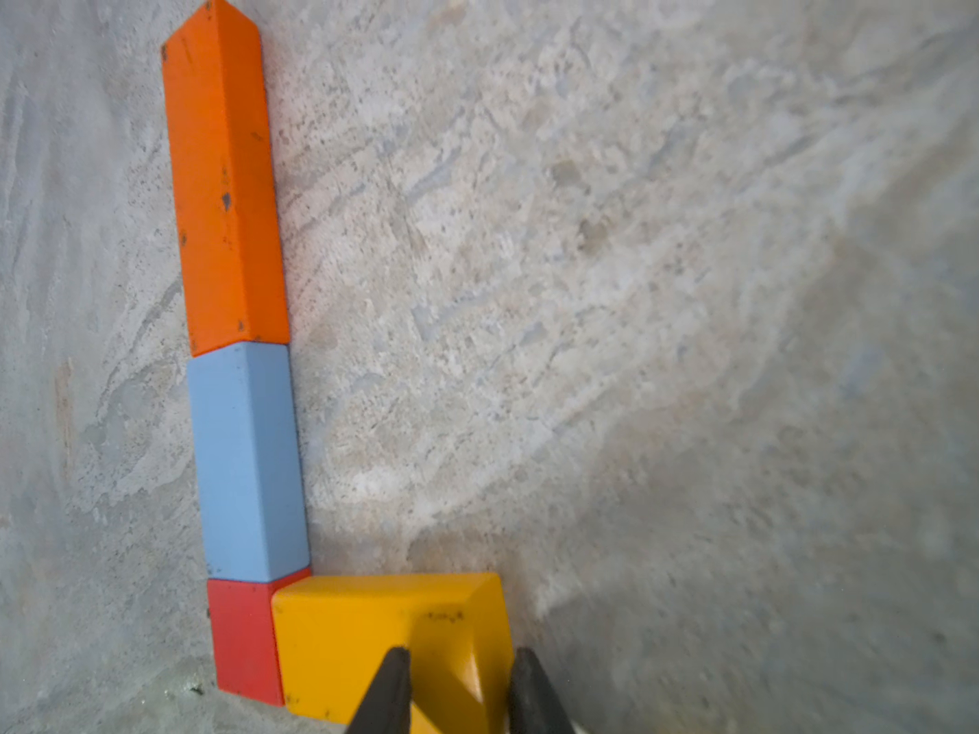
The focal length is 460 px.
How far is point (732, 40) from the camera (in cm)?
7.7
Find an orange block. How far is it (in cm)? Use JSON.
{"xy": [236, 301], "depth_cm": 12.2}
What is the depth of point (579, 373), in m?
0.092
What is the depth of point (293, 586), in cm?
11.9
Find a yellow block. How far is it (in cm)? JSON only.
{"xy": [341, 618], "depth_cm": 10.7}
